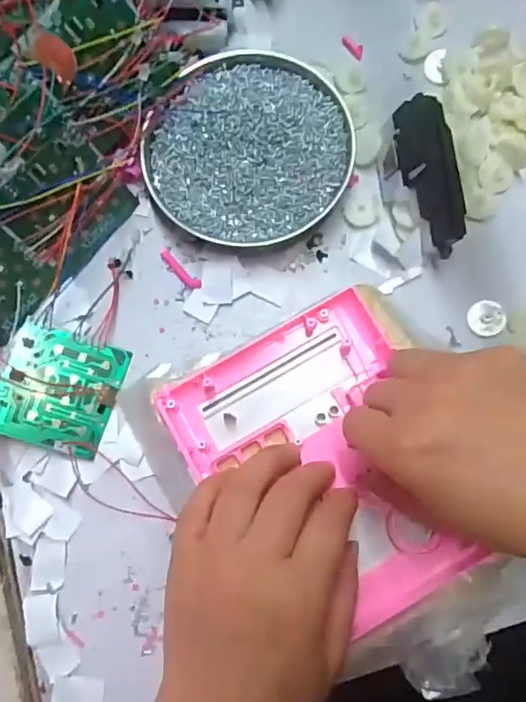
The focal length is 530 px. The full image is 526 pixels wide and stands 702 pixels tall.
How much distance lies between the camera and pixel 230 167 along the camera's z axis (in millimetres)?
352

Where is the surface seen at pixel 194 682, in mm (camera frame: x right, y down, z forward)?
(-29, 141, 225)

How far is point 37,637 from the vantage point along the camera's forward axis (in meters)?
0.316

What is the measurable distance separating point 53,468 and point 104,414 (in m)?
0.045

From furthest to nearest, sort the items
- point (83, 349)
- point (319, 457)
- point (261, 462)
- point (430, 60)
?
1. point (430, 60)
2. point (83, 349)
3. point (319, 457)
4. point (261, 462)

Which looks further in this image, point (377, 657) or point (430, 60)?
point (430, 60)

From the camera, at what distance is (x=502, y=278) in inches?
13.57

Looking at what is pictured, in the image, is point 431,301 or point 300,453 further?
point 431,301

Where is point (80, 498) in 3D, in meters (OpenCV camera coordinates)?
(-0.114, 0.092, 0.330)

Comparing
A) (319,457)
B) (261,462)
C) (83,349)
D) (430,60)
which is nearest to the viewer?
(261,462)

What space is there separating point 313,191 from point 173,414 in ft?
0.547

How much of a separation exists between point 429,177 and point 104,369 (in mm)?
239

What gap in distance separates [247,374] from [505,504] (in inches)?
6.05

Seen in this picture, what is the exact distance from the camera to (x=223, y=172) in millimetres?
353

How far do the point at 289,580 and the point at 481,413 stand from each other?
10.7 cm

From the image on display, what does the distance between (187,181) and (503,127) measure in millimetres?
216

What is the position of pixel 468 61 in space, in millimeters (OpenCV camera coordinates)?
(142, -200, 366)

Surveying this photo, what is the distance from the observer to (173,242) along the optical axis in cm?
35.9

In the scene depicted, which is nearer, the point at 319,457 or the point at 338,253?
the point at 319,457

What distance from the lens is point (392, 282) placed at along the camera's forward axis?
34.7 centimetres

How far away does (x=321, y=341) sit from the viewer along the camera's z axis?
0.315 meters

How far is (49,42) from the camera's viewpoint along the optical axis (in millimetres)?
282

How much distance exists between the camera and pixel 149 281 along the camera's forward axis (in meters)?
0.354
